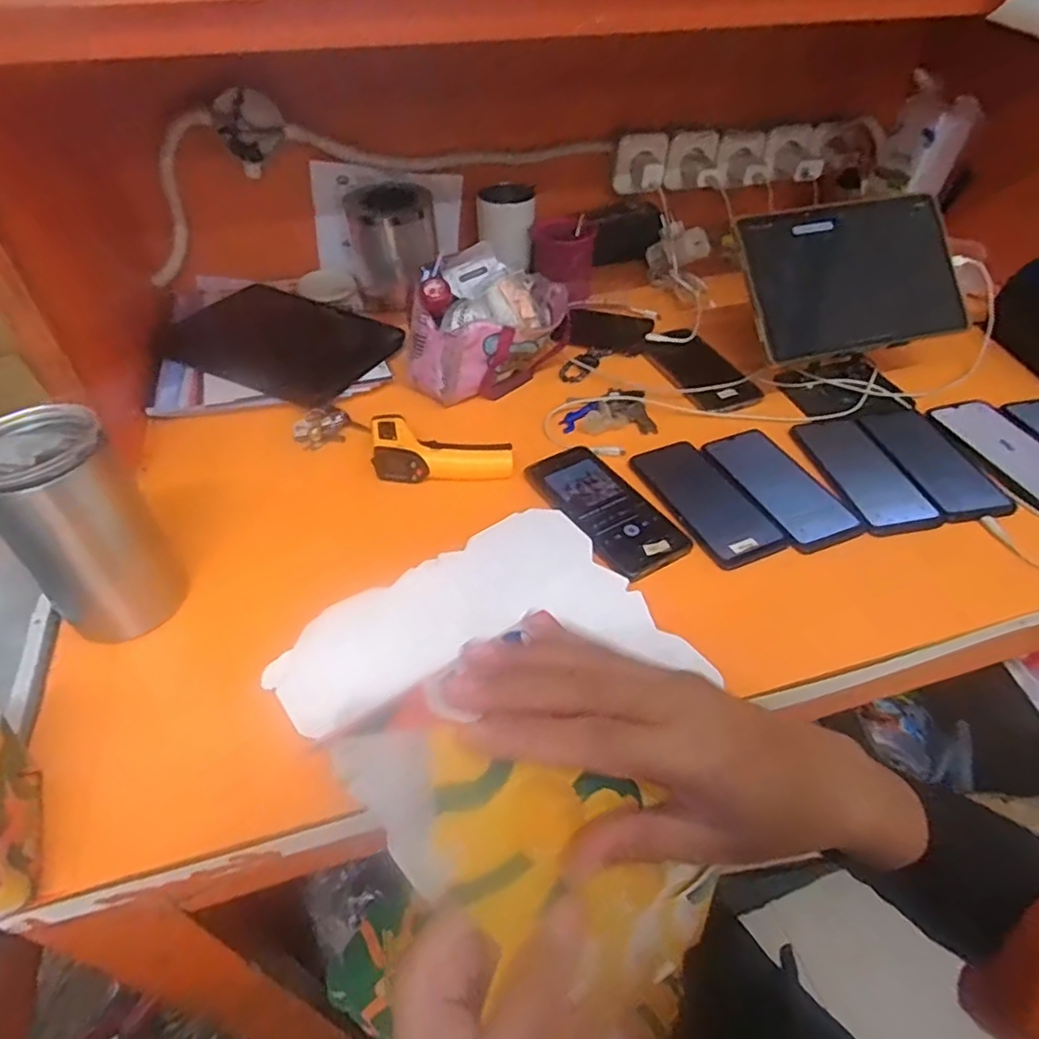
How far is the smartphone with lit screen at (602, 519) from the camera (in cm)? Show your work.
Edges: (548, 458), (663, 566)
Actual size across the view ≈ 14.7 cm
Size in the image = sqrt((663 - 548)^2 + (566 - 458)^2) = 158 px
Focal length ≈ 630 px
Distance from the camera = focal length * actual size / size in the image = 630 * 14.7 / 158 = 58.6 cm
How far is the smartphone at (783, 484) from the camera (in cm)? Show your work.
Edges: (729, 437), (836, 543)
Actual size across the view ≈ 14.5 cm
Size in the image = sqrt((836 - 729)^2 + (543 - 437)^2) = 151 px
Distance from the camera = focal length * actual size / size in the image = 630 * 14.5 / 151 = 60.5 cm
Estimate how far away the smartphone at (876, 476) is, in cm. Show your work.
Edges: (813, 422), (913, 531)
Actual size across the view ≈ 14.4 cm
Size in the image = sqrt((913 - 813)^2 + (531 - 422)^2) = 148 px
Distance from the camera = focal length * actual size / size in the image = 630 * 14.4 / 148 = 61.3 cm
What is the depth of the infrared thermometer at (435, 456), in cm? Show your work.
Edges: (371, 448), (512, 448)
Actual size across the view ≈ 14.1 cm
Size in the image = 512 - 371 = 141 px
Distance from the camera = focal length * actual size / size in the image = 630 * 14.1 / 141 = 63.0 cm
